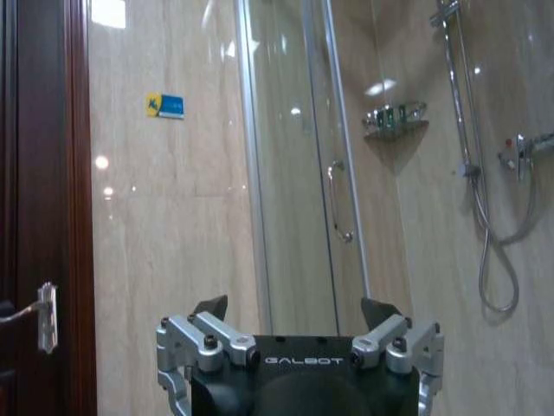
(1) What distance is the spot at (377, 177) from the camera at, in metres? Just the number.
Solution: 1.495
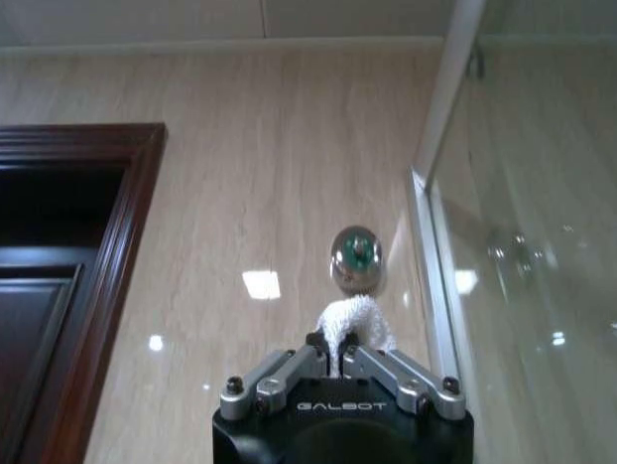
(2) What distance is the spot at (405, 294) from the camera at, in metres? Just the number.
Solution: 0.435
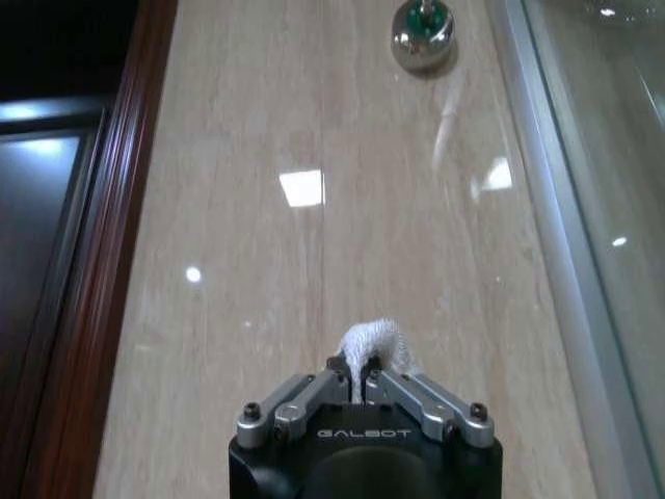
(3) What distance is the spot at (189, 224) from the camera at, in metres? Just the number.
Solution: 0.437
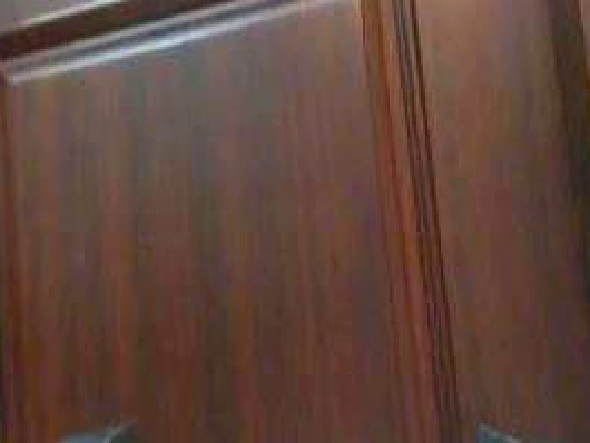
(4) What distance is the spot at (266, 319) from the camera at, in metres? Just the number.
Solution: 0.672
